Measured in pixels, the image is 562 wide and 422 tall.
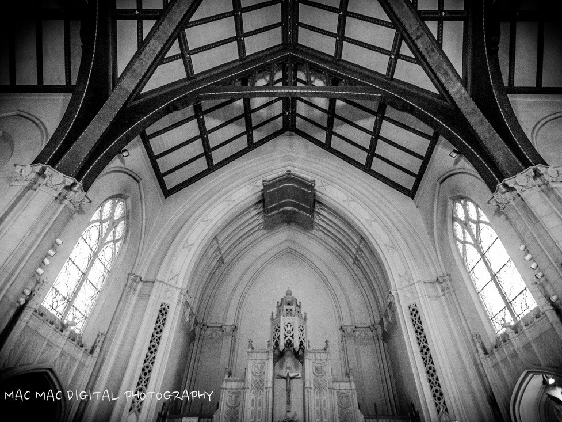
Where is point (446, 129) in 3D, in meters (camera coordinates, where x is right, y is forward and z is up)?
(4.98, 9.51, 2.45)

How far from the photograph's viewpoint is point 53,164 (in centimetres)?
796

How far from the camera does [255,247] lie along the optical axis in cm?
1763

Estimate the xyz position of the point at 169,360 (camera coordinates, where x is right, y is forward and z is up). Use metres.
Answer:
(-3.76, 10.96, -5.05)

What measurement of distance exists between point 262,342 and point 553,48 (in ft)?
49.4

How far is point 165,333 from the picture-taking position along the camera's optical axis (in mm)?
10864

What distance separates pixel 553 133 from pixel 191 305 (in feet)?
45.1

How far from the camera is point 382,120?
12.4 metres

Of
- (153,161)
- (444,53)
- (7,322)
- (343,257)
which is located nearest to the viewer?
(7,322)

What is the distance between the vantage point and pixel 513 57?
944cm

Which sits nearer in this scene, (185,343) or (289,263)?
(185,343)

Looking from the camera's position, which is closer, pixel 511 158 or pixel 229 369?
pixel 511 158

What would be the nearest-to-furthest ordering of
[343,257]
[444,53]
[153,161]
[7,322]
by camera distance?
1. [7,322]
2. [444,53]
3. [153,161]
4. [343,257]

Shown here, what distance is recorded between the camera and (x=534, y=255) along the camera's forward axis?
726cm

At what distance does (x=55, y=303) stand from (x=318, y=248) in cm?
1211

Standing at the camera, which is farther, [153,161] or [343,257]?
[343,257]

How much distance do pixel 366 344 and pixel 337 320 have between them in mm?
1678

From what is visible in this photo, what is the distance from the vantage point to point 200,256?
1325cm

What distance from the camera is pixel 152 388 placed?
977 cm

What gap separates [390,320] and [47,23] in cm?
1550

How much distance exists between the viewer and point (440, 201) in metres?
12.3

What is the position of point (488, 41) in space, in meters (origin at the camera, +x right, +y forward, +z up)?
(5.75, 8.77, 4.71)

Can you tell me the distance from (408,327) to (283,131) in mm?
10414
